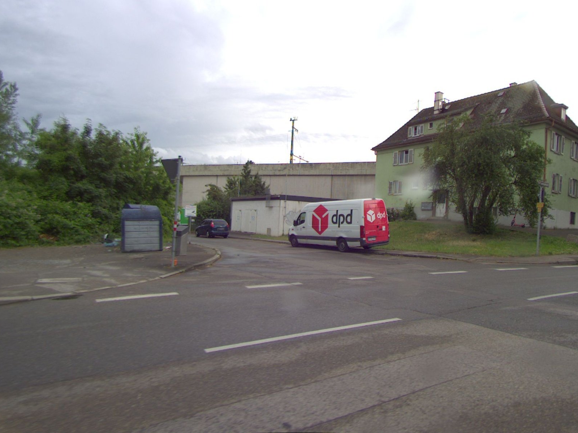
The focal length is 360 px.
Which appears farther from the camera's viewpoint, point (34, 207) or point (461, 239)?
point (461, 239)

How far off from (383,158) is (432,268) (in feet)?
90.1

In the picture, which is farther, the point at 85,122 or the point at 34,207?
the point at 85,122

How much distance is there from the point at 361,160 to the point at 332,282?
44294mm

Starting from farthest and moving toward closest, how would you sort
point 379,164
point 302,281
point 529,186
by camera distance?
point 379,164, point 529,186, point 302,281

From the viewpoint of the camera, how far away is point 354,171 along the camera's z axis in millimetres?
51620

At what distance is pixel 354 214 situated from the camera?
17.3 m

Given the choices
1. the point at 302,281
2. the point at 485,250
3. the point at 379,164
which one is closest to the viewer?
the point at 302,281

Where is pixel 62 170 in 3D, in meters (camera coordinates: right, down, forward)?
(-12.52, -2.43, 20.12)

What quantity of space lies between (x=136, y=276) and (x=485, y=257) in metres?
13.4

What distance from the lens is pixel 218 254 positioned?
545 inches

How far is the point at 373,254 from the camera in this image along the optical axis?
15.7 metres

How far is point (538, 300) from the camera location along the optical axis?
272 inches

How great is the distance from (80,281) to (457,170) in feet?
63.3

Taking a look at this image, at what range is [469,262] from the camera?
13210 mm

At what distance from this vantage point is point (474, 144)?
2043 centimetres

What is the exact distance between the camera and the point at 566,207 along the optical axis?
28.1m

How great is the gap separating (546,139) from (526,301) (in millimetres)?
24360

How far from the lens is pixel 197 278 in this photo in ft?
28.6

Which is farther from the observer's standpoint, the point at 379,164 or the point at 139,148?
the point at 379,164

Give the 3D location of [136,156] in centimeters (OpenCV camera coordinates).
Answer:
(-1025, -393, 2437)

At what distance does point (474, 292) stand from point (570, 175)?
93.8 ft

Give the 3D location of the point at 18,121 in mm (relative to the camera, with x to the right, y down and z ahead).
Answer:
(-18465, -6225, 24929)
